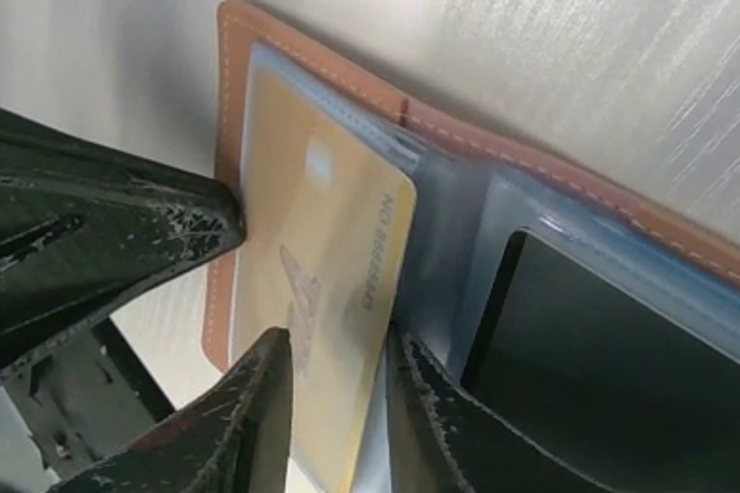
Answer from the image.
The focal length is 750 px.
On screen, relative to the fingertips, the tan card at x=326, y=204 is higher.
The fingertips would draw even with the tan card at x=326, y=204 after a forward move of 0.023 m.
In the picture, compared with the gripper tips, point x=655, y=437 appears lower.
